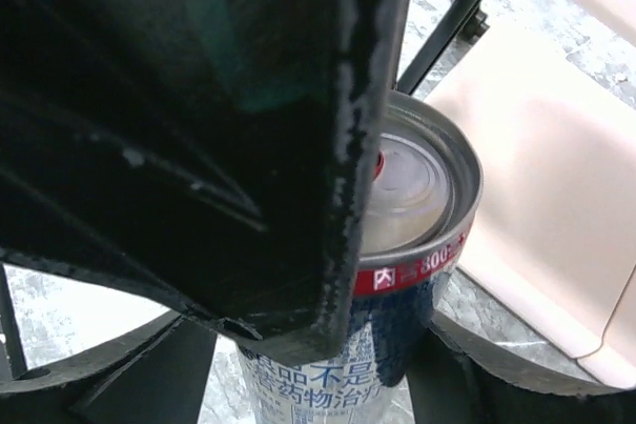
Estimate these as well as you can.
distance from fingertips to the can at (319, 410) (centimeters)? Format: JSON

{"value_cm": 4.7}

